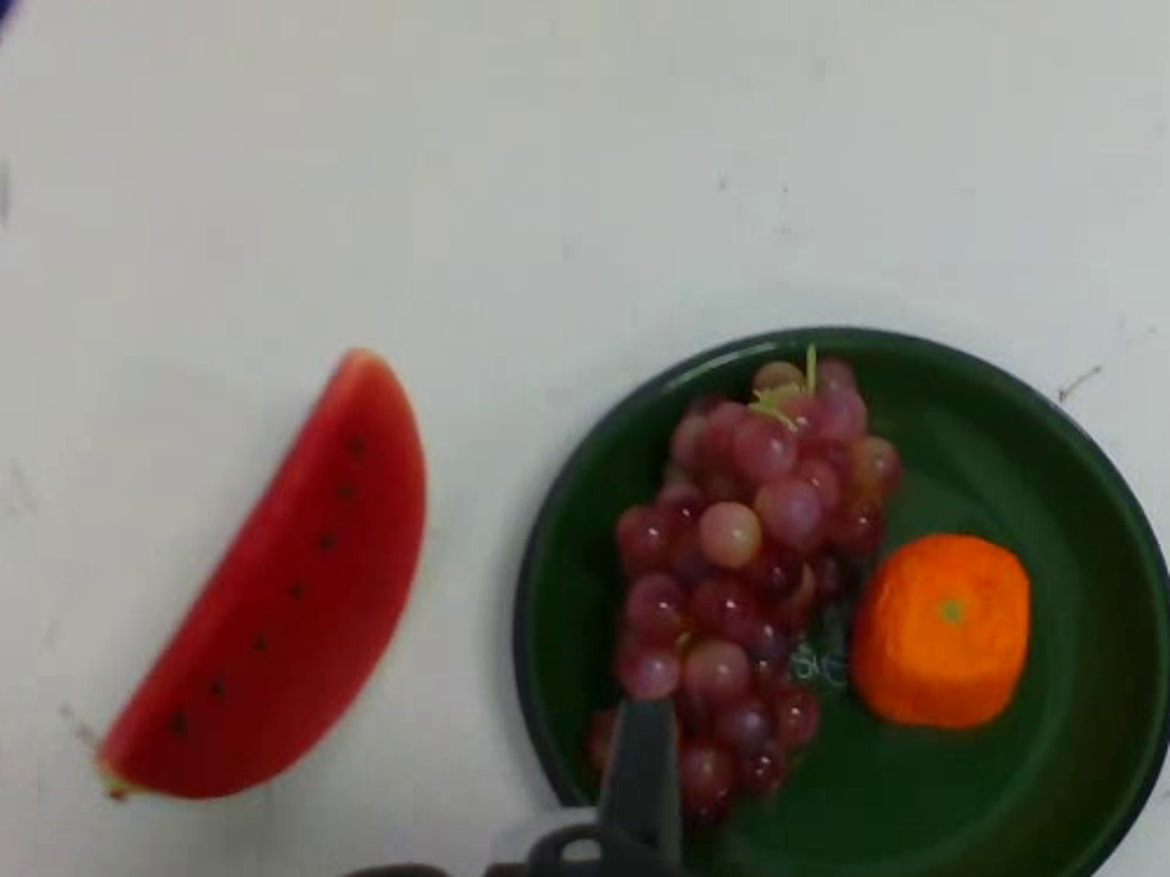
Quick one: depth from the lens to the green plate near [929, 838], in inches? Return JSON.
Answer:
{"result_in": 18.6}
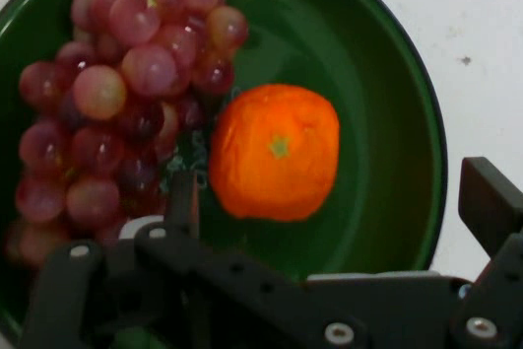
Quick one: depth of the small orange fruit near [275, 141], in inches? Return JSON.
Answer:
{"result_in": 9.7}
